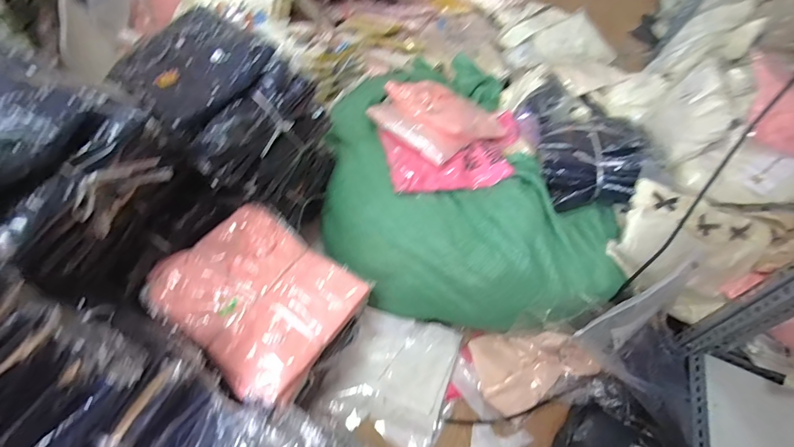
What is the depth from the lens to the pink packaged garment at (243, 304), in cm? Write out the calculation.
Edges: (150, 273), (301, 388)
Real size across the view: about 30.3 cm
Size in pixels = sqrt((301 - 150)^2 + (388 - 273)^2) = 190 px
Focal length: about 380 px
Distance from the camera = focal length * real size / size in pixels = 380 * 30.3 / 190 = 60.6 cm
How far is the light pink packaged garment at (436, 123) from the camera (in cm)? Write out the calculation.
Edges: (366, 111), (506, 132)
Real size across the view: about 33.6 cm
Size in pixels = sqrt((506 - 366)^2 + (132 - 111)^2) = 142 px
Distance from the camera = focal length * real size / size in pixels = 380 * 33.6 / 142 = 89.9 cm
